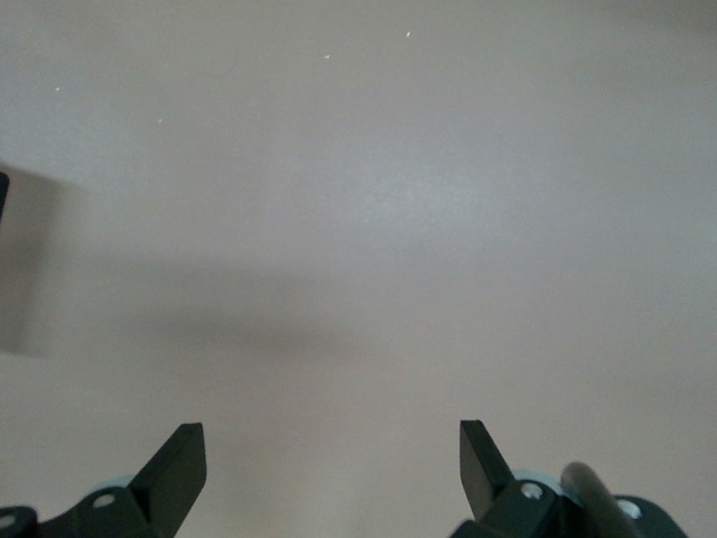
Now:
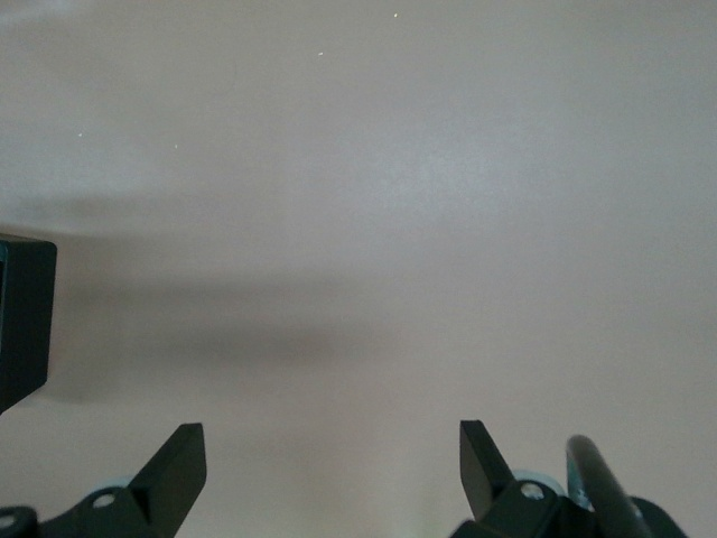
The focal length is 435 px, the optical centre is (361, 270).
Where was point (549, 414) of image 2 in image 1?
hidden
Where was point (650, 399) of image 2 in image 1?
[590, 455]
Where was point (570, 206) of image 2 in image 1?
[546, 254]
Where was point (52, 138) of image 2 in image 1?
[24, 84]
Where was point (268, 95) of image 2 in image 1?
[266, 87]
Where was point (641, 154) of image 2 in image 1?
[620, 216]
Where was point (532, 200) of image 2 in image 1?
[511, 241]
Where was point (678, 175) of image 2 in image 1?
[650, 242]
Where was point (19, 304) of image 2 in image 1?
out of view
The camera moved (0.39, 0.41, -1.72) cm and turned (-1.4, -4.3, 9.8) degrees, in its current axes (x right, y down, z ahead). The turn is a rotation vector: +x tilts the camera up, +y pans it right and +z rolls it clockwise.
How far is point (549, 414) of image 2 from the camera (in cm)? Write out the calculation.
In image 1: hidden, so can't triangulate
Estimated depth: about 65.5 cm
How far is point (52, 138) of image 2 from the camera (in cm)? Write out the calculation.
In image 1: (24, 84)
Lens distortion: small
Without the rotation = (24, 84) rotated by (1.4, 4.3, -9.8) degrees = (45, 137)
Parallax in x = 45 - 52 = -7 px, too small to triangulate
Estimated depth: about 62.2 cm
